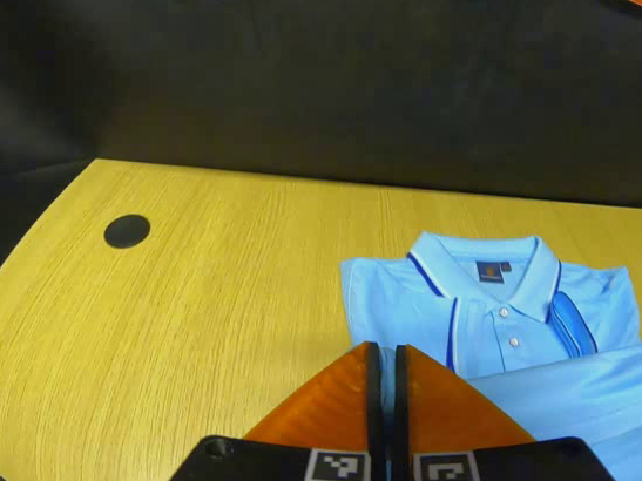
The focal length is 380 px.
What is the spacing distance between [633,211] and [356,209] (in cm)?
41.7

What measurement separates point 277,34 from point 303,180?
19.5cm

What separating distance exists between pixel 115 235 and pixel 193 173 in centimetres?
13.4

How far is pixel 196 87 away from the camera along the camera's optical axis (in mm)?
340

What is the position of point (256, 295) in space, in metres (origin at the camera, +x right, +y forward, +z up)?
(-0.056, 0.315, -0.053)

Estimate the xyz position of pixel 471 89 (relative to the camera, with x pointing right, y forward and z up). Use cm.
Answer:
(14.6, 32.2, 16.9)

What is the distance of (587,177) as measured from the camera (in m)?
0.38

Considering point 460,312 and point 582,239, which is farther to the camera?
point 582,239

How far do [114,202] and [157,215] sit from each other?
68 millimetres

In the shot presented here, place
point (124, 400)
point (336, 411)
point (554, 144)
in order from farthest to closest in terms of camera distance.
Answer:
point (554, 144)
point (124, 400)
point (336, 411)

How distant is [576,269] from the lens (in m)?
0.33

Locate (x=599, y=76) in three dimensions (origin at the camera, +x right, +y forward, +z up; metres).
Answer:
(0.286, 0.277, 0.191)

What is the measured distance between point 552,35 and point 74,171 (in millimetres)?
605

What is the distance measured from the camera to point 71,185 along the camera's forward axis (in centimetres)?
40.4

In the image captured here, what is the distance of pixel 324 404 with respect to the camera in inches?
4.06

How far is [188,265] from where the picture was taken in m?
0.33

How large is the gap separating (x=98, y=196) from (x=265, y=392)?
32.1cm

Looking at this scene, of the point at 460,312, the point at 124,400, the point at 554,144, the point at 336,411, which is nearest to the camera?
the point at 336,411

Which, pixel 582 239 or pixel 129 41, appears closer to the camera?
pixel 129 41

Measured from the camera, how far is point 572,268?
33.4 centimetres

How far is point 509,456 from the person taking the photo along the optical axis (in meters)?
0.06

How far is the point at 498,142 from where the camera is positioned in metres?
0.36

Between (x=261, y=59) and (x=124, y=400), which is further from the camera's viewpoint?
(x=261, y=59)
